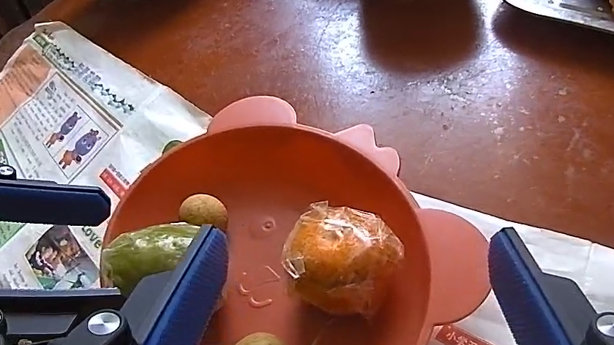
required jaw opening for the orange = 1.6 inches
depth at the orange = 6.0 inches
